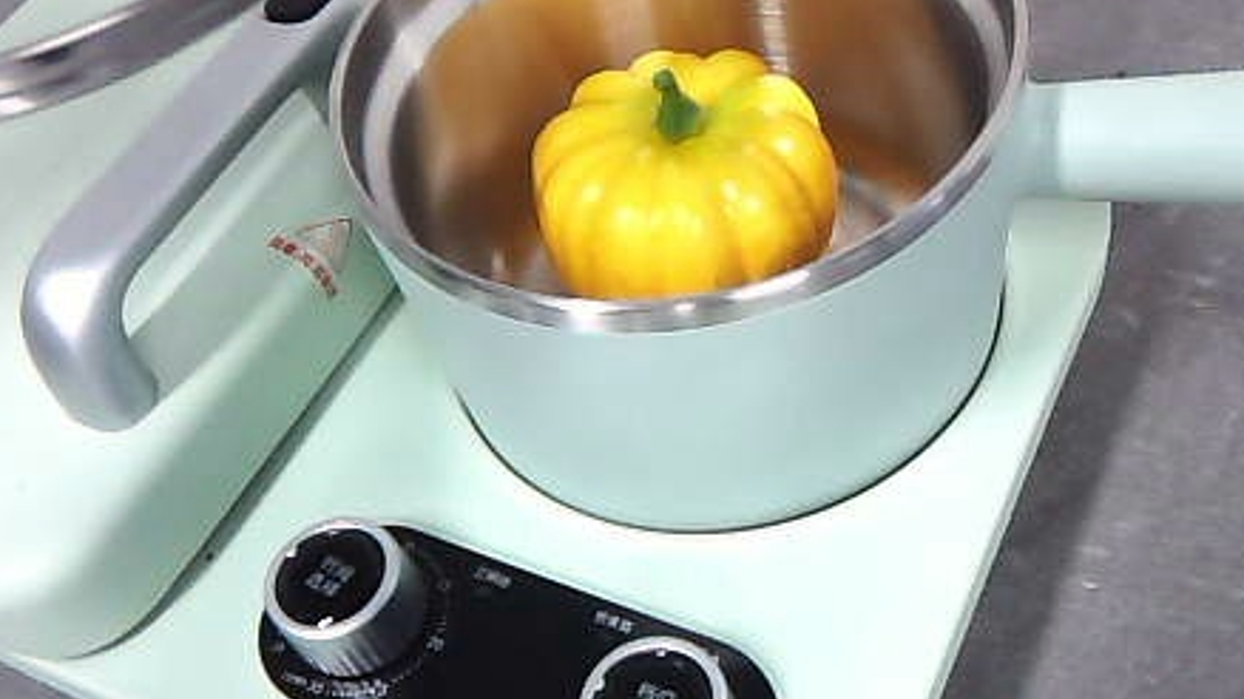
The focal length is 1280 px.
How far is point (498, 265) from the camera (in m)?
0.34
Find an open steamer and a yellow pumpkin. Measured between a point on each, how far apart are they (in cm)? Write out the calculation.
Open steamer: pixel (739, 404), depth ≈ 27.3 cm
Yellow pumpkin: pixel (688, 169), depth ≈ 31.3 cm
Gap in the image plane ≈ 6.1 cm
Depth gap = 31.3 - 27.3 = 4.0 cm
Straight-line distance = √(gap in the image plane² + depth gap²) = √(6.1² + 4.0²) = 7.3 cm
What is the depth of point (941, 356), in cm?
29.8
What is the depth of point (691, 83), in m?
0.33
